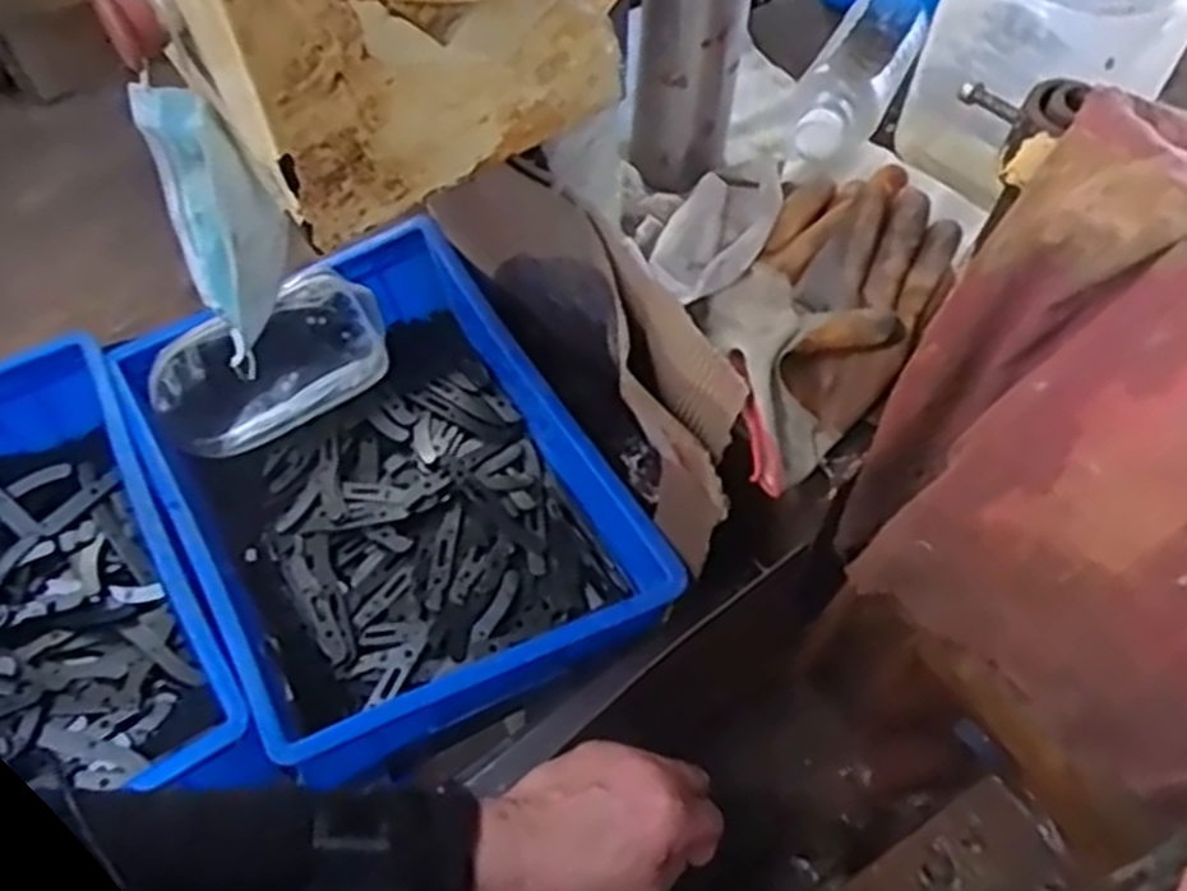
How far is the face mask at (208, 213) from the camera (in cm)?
58.5
